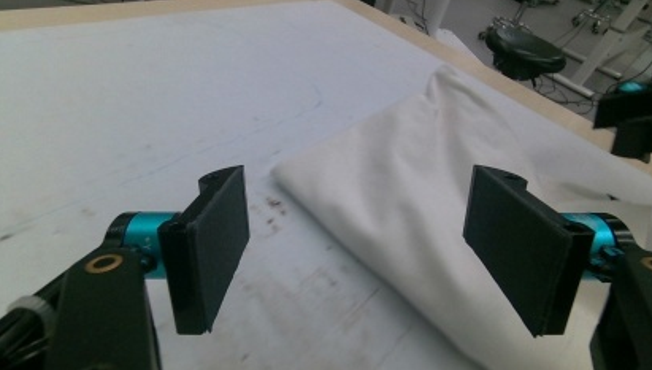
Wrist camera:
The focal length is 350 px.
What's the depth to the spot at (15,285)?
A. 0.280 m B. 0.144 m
B
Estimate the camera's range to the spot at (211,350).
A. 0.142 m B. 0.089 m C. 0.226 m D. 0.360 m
A
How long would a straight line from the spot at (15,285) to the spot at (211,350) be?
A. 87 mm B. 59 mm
A
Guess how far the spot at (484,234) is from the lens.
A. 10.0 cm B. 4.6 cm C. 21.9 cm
A
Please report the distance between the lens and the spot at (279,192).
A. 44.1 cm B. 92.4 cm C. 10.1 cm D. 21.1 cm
D
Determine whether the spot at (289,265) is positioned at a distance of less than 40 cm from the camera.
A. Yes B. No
A
